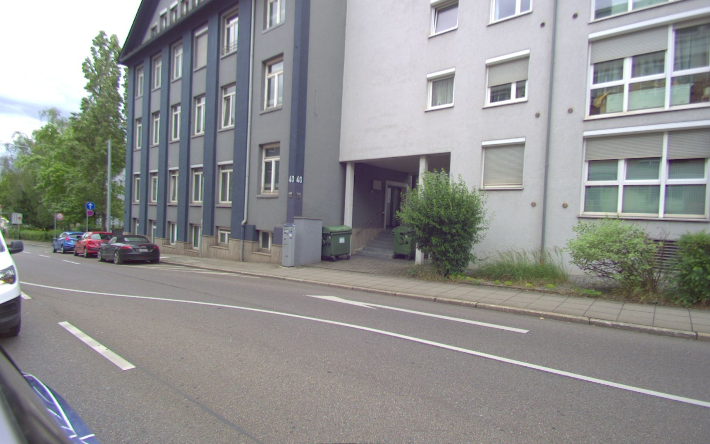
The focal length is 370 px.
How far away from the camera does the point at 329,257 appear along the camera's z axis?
15354mm

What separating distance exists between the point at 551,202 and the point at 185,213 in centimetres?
1862

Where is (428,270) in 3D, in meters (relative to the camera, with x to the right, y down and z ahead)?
(2.29, 1.40, 10.65)

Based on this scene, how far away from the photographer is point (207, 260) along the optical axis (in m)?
18.6

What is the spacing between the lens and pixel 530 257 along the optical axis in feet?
31.7

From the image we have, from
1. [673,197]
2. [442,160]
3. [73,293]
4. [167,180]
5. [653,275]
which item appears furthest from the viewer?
[167,180]

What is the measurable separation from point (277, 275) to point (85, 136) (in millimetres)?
33612

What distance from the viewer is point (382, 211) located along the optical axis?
19.8 m

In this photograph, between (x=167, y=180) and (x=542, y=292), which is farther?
(x=167, y=180)

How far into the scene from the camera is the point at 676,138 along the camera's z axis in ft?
31.0

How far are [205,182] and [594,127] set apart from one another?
17.4 m

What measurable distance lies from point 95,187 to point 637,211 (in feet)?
135

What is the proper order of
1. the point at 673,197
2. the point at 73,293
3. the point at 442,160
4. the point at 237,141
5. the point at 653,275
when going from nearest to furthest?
1. the point at 653,275
2. the point at 73,293
3. the point at 673,197
4. the point at 442,160
5. the point at 237,141

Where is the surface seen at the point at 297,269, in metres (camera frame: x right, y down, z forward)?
(-2.00, 1.82, 14.07)

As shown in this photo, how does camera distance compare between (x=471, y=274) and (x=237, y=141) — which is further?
(x=237, y=141)

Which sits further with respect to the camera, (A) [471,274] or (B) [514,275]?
(A) [471,274]

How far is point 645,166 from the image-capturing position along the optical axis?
996 centimetres

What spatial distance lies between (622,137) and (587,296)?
16.1 feet

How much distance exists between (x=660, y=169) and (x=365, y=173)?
1157 cm

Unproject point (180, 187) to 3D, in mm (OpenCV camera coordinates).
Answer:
(-9950, -1911, 21714)

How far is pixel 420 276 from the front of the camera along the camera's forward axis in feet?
36.4

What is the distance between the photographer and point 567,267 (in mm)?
10833

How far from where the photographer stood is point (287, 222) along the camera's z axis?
15.2 metres
